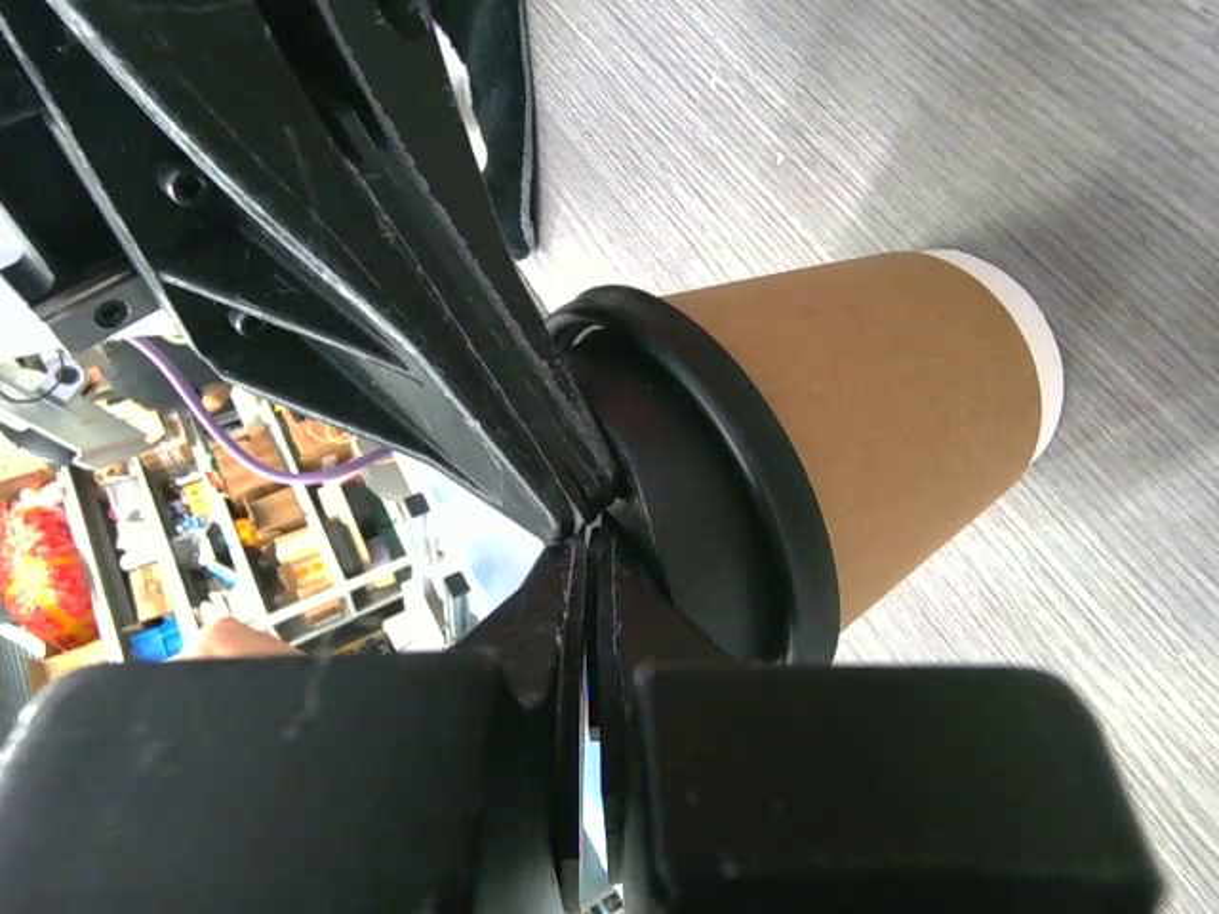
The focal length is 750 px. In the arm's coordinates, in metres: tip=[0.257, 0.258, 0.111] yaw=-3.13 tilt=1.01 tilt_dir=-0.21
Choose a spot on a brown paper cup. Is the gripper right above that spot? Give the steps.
Brown paper cup: pixel (907, 370)
Going straight down, the gripper lands at: (938, 390)
Gap right in the image: about 0.020 m (as if seen from straight overhead; perspective puts the point's pixel left of the landing spot)
Gap up in the image: about 0.035 m
Image right, in the arm's axes = (cos(yaw), sin(yaw)) = (cos(-3.13), sin(-3.13)) = (-1.000, -0.012)
Image up, in the arm's axes = (-sin(yaw), cos(yaw)) = (0.012, -1.000)
Move = gap right * image right + gap up * image up = 0.020 * (-1.000, -0.012) + 0.035 * (0.012, -1.000) = (-0.020, -0.035) m
Target = tip + move = (0.257, 0.258) + (-0.020, -0.035) = (0.237, 0.223) m
Length of the move = sqrt((-0.020)^2 + (-0.035)^2) = 0.040 m
Lined up (within 0.02 m)? 0.040 >= 0.02, so no
